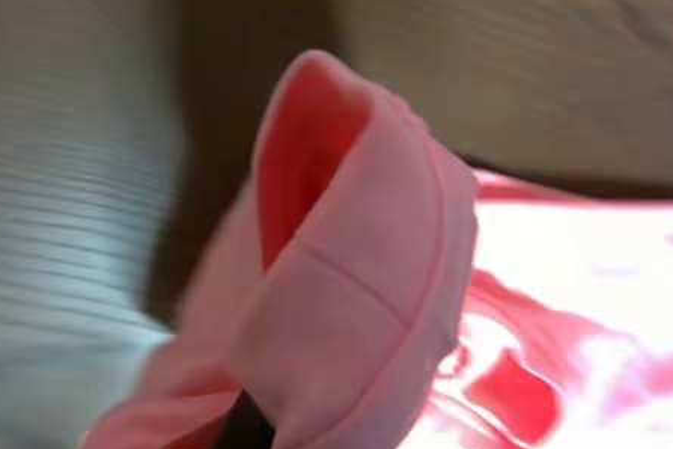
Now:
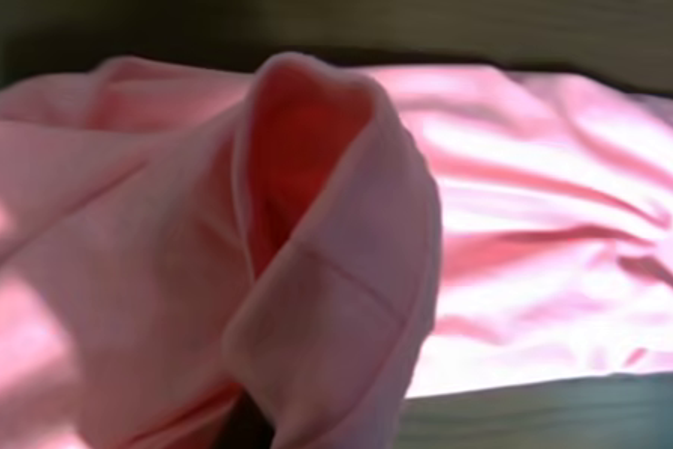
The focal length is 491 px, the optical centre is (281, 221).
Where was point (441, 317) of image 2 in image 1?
[657, 419]
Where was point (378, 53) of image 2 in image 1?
[658, 185]
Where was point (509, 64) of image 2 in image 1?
out of view
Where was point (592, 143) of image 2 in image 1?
out of view
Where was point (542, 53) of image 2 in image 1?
out of view
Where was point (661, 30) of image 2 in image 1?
out of view
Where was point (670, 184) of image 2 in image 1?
out of view
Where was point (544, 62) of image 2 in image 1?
out of view
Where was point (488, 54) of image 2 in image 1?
out of view
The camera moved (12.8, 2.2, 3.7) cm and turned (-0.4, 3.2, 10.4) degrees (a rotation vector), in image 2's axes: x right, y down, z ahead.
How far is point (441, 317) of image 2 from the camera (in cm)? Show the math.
Match in image 1: (657, 419)
Lens distortion: small
With the camera's turn undone = (657, 419) rotated by (0.4, -3.2, -10.4) degrees = (642, 341)
Disparity in x = 642 - 441 = 201 px
Pixels from centre = 642 - 281 = 361 px
Depth = (focal length × move right - pixels from centre × move ahead) / disparity = (491 × 12.8 - 361 × 3.7) / 201 = (6284.8 - 1335.7) / 201 = 4949.1 / 201 = 24.6 cm
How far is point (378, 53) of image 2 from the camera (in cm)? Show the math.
Match in image 1: (658, 185)
Lens distortion: small
With the camera's turn undone = (658, 185) rotated by (0.4, -3.2, -10.4) degrees = (604, 121)
Disparity in x = 604 - 378 = 226 px
Pixels from centre = 604 - 281 = 323 px
Depth = (focal length × move right - pixels from centre × move ahead) / disparity = (491 × 12.8 - 323 × 3.7) / 226 = (6284.8 - 1195.1) / 226 = 5089.7 / 226 = 22.5 cm
